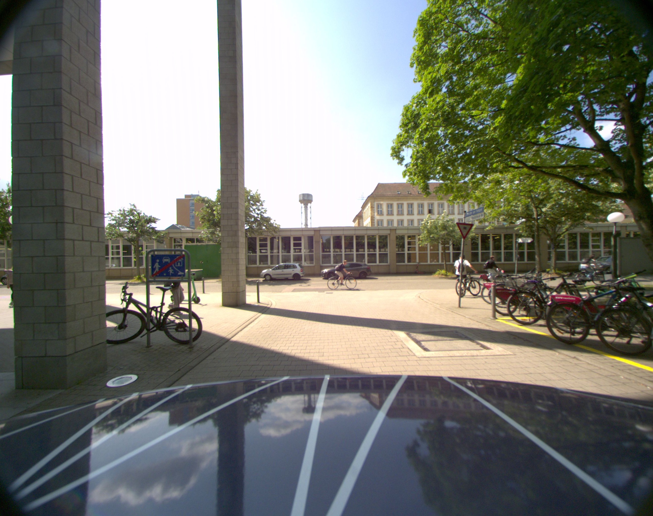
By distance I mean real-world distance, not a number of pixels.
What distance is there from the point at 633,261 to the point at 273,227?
1899 centimetres

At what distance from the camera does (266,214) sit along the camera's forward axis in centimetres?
2156

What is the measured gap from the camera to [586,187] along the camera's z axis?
8689 millimetres

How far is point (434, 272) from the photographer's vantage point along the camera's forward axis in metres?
23.6

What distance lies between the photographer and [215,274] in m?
23.8

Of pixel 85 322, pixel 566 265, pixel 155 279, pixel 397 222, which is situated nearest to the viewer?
pixel 85 322

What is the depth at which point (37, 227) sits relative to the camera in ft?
8.76

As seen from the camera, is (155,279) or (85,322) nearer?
(85,322)

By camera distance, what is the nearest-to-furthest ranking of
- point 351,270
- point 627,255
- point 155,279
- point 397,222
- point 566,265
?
point 155,279, point 627,255, point 351,270, point 566,265, point 397,222

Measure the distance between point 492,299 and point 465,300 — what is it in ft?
16.3

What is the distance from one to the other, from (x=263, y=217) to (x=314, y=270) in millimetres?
7222

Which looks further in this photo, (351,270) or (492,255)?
(492,255)

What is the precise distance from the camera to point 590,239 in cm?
2360

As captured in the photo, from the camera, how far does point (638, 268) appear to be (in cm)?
743

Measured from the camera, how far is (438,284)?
1645 cm

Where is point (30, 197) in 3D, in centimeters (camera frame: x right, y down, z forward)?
(-347, -74, 267)

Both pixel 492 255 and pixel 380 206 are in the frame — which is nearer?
pixel 492 255

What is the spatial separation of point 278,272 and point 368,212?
51.5m

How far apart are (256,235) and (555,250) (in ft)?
101

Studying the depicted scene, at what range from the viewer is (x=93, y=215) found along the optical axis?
314 centimetres

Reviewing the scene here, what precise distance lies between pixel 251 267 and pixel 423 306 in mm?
18965

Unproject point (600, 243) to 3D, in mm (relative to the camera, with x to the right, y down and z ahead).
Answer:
(28008, -1794, 23532)

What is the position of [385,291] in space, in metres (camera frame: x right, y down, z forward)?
(3.37, 1.81, 13.46)
